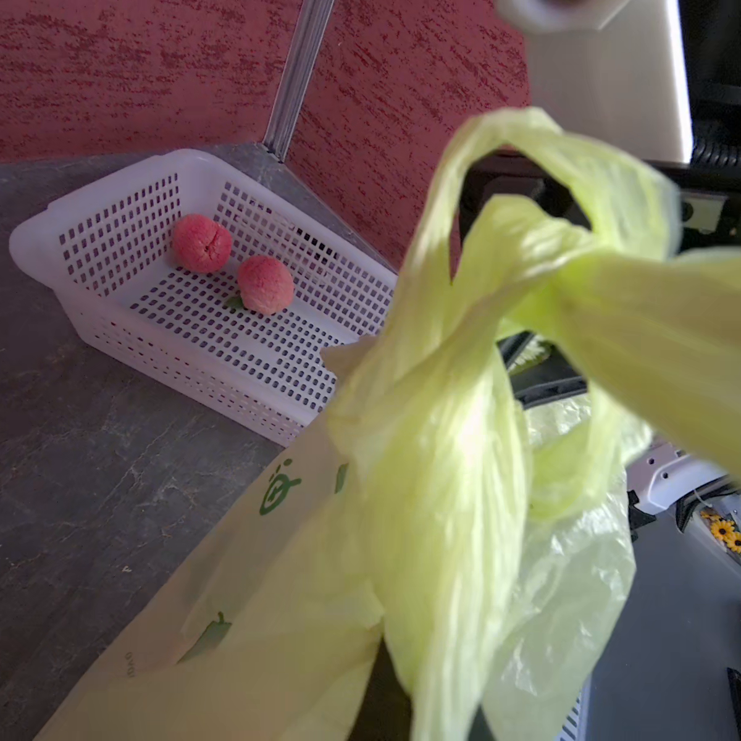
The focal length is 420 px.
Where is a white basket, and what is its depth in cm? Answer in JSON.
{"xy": [223, 366], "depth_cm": 35.5}
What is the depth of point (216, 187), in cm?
50.1
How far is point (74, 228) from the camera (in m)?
0.354
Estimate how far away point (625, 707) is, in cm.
47.2
